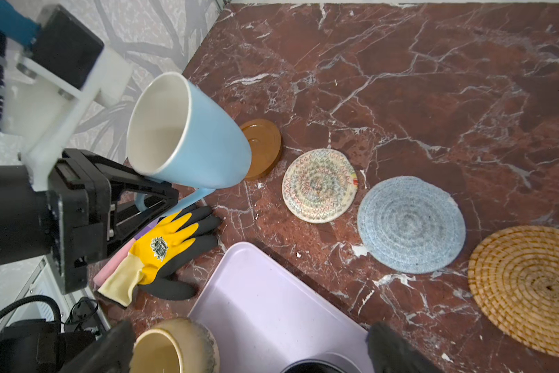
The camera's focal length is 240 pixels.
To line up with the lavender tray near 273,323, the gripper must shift right.
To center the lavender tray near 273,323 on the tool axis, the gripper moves 1.5 inches right and 7.5 inches down.
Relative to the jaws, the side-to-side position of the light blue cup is 1.7 inches left.
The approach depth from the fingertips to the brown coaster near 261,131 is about 14.0 inches.
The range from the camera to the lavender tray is 12.1 inches.
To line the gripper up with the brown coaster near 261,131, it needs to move 1.2 inches right.
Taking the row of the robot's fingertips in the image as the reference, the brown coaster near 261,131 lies above it.
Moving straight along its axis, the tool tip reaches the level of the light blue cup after 4.6 inches.
